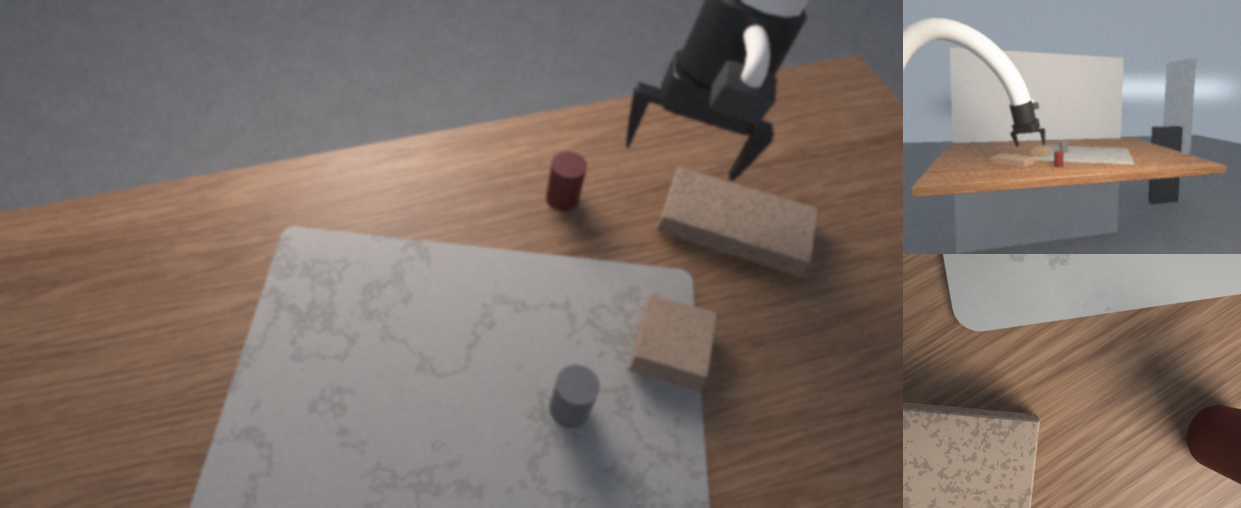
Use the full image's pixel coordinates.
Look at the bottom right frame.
I'd like to know how much farther the spot at pixel x=1059, y=255 is than the cylinder at x=1240, y=447 from where the camera is.
1: 25 mm 2: 15 mm
1
Roughly how much farther back than the spot at pixel x=1007, y=471 is the spot at pixel x=1066, y=394?
1: 26 mm 2: 37 mm
1
Which would the camera see as farther away: the spot at pixel x=1159, y=387 or the spot at pixel x=1013, y=447?
1: the spot at pixel x=1159, y=387 2: the spot at pixel x=1013, y=447
1
What distance separates the cylinder at x=1240, y=447 from the spot at pixel x=1016, y=351?
1: 63 mm 2: 102 mm 3: 39 mm 4: 165 mm
2
Out of the spot at pixel x=1016, y=351 and the box at x=939, y=471, which is closer in?
1: the box at x=939, y=471 2: the spot at pixel x=1016, y=351
1
